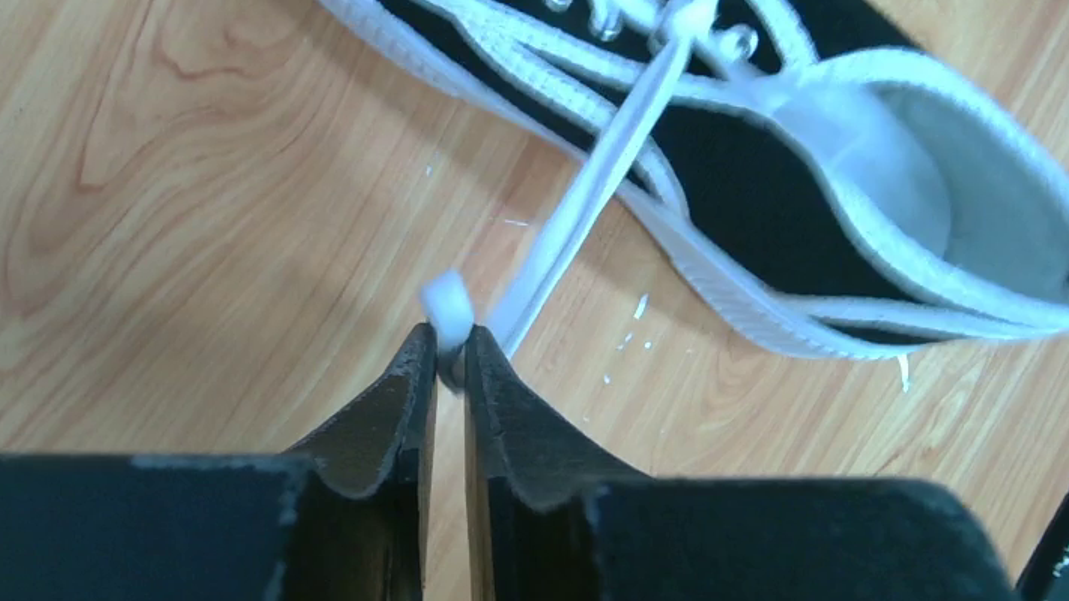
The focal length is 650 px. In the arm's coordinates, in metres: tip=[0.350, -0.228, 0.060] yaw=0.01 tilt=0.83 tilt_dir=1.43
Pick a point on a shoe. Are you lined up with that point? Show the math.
Shoe: at (854, 203)
Spot straight below the gripper: (422, 306)
Error right in the image ≈ 0.085 m
Error up in the image ≈ 0.031 m
Image right, in the arm's axes = (cos(yaw), sin(yaw)) = (cos(0.01), sin(0.01)) = (1.000, 0.010)
Image up, in the arm's axes = (-sin(yaw), cos(yaw)) = (-0.010, 1.000)
Move = error right × image right + error up × image up = 0.085 × (1.000, 0.010) + 0.031 × (-0.010, 1.000) = (0.085, 0.032) m
Target = tip + move = (0.350, -0.228) + (0.085, 0.032) = (0.435, -0.196) m
Length of the move = √(0.085² + 0.032²) = 0.091 m
Lined up (within 0.02 m)? 0.091 ≥ 0.02, so no
